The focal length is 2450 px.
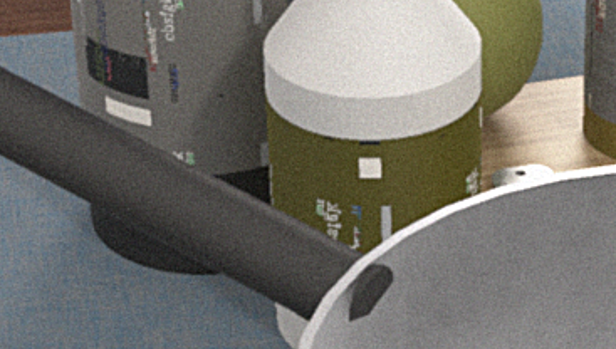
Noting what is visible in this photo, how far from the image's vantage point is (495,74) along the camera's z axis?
0.879 meters

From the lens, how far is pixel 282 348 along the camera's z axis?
31.39 inches

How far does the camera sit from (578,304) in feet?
2.239

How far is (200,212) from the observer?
0.643 meters

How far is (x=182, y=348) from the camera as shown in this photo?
79.9 cm

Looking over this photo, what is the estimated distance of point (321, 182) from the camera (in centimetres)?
75.1

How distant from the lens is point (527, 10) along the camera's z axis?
88.4 cm
